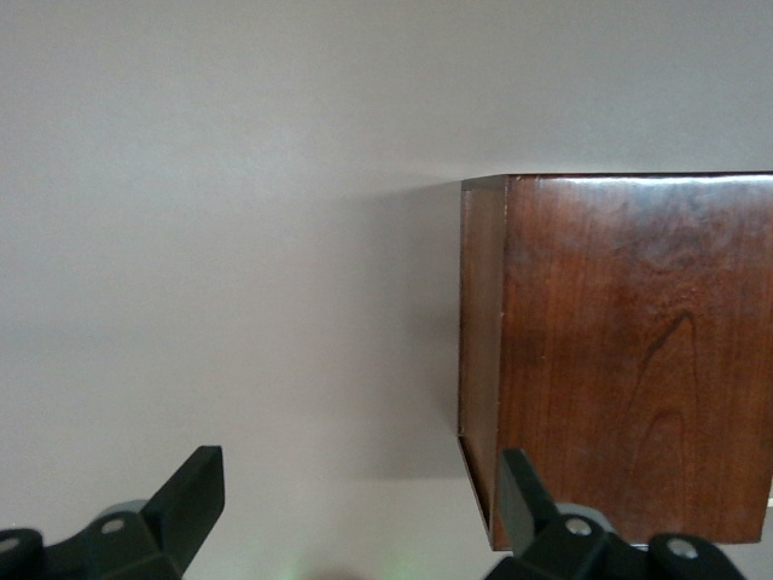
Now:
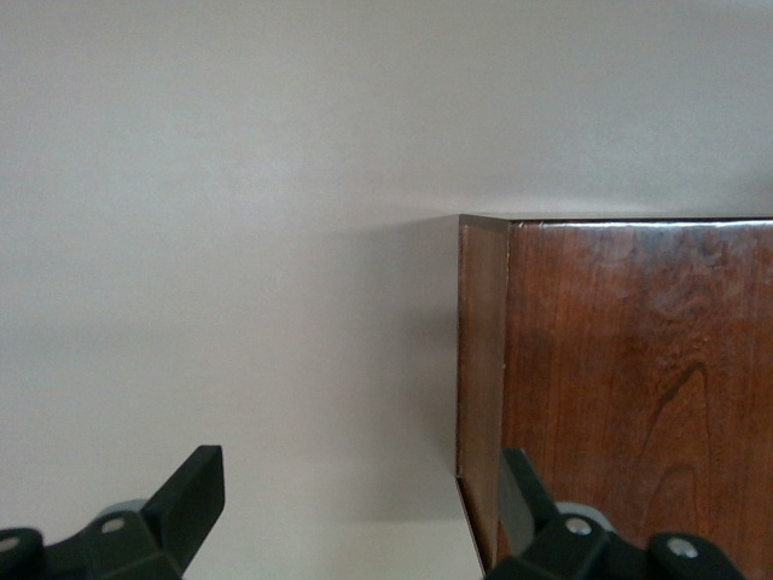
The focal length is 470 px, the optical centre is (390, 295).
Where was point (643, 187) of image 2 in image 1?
[641, 154]
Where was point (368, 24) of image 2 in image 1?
out of view
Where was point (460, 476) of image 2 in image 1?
[462, 435]
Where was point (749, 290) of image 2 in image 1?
[736, 242]
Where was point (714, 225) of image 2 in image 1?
[703, 179]
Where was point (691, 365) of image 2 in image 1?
[680, 314]
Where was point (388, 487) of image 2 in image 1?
[393, 445]
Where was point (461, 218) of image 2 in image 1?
[464, 183]
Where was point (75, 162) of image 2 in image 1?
[93, 130]
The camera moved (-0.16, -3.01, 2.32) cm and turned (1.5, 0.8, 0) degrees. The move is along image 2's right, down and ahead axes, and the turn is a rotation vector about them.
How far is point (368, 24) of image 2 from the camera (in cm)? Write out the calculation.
Match in image 1: out of view, so can't triangulate
Estimated depth ≈ 51.8 cm
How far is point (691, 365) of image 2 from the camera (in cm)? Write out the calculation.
Match in image 1: (680, 314)
Lens distortion: small
With the camera's turn undone = (680, 314) rotated by (-1.5, -0.8, 0) degrees = (671, 326)
Shift in y = 326 - 365 = -39 px
Pixels from centre = 326 - 295 = 31 px
Depth = (focal length × move down - pixels from centre × move ahead) / shift = (470 × (-3.01) - 31 × 2.32) / (-39) = (-1414.7 - 71.92) / (-39) = -1486.62 / (-39) = 38.1 cm
